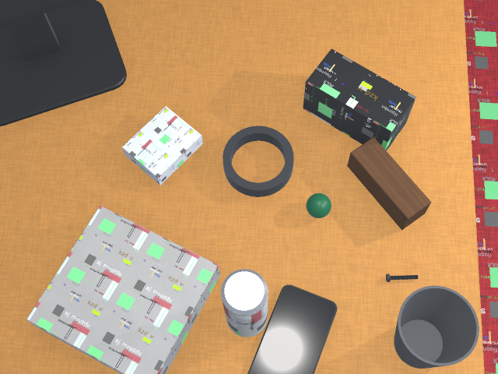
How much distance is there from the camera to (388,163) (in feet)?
3.113

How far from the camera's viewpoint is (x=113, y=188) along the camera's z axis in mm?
993

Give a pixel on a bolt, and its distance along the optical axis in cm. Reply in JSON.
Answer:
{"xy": [401, 277], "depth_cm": 92.7}

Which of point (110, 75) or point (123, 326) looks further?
point (110, 75)

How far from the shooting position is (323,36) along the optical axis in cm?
108.5

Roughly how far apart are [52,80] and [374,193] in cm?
50.0

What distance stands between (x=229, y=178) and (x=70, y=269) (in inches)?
9.58

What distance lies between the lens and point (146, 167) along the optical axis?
973 millimetres

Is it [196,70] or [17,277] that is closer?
[17,277]

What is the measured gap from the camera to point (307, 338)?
89.7cm

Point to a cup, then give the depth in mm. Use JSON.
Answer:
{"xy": [436, 328], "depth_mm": 903}

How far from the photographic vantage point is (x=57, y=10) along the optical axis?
110.1cm

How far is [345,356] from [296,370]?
0.066 meters

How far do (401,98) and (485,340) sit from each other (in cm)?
107.8

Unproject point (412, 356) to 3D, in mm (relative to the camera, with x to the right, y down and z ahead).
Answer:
(186, 193, 806)

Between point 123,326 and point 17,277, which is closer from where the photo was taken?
point 123,326

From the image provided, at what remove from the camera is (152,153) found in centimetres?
98.1

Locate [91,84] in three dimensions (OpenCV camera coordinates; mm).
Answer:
(-233, -151, 1048)

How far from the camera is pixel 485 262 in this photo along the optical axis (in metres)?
1.892
